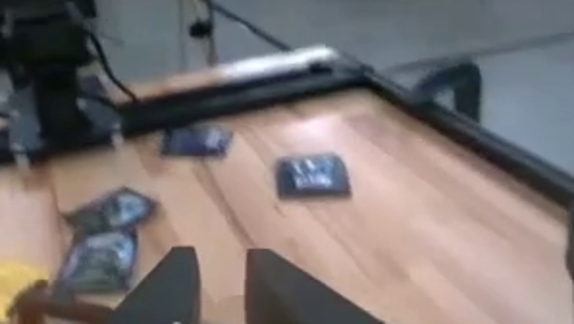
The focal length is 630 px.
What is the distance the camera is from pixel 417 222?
1.743ft

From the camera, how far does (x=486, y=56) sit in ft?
11.435

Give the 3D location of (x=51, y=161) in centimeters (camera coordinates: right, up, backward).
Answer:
(-25.7, 0.1, -64.9)

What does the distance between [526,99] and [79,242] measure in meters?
2.746

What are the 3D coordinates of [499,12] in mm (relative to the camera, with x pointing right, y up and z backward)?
(1281, 923, -4179)

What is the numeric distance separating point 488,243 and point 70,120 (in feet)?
1.403

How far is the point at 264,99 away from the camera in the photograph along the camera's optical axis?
755 millimetres

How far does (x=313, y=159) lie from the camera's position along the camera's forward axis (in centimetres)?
62.7

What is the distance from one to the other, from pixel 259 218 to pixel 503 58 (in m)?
3.158

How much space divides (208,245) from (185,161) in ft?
0.518

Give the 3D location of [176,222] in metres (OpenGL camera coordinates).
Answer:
(-0.097, -0.053, -0.537)

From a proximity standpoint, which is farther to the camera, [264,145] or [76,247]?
[264,145]

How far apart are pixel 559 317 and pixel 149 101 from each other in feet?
1.632

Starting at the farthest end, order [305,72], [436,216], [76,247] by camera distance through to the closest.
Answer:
[305,72]
[436,216]
[76,247]

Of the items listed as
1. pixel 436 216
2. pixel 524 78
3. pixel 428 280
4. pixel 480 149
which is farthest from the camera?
pixel 524 78

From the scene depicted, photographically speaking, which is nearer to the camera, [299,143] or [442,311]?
[442,311]

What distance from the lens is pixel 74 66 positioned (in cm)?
63.7

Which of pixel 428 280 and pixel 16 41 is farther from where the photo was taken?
pixel 16 41

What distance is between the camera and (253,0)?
4858 millimetres

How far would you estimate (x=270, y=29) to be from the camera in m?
4.146

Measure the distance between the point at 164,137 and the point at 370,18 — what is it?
3.736m

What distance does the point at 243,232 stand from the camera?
0.520m

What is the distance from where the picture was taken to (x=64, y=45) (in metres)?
0.610
